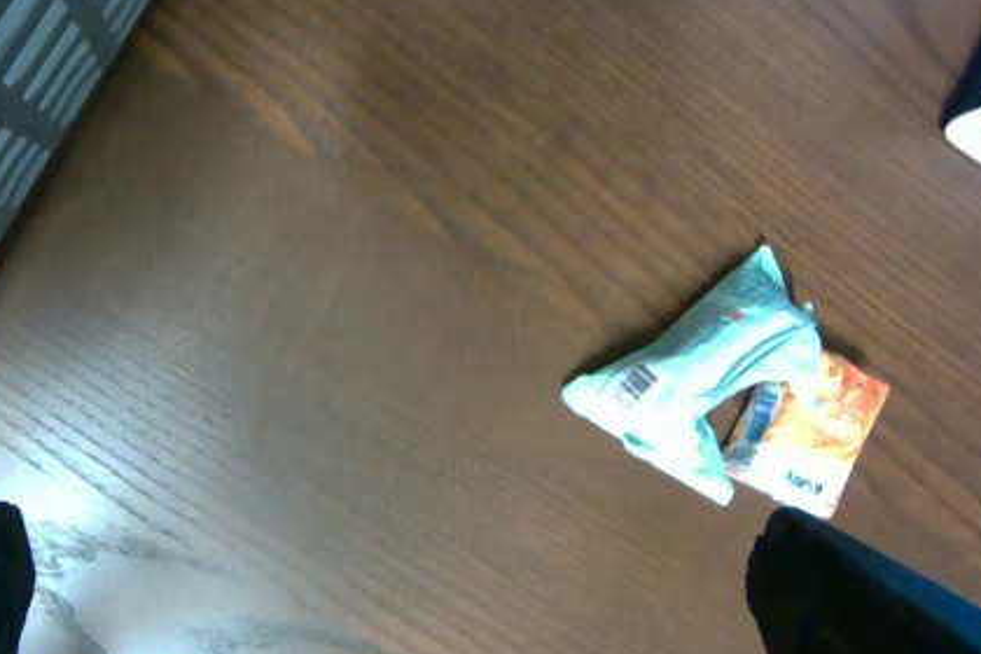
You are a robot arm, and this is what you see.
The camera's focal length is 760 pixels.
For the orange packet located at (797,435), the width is 5.7 cm.
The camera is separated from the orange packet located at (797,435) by 35.7 cm.
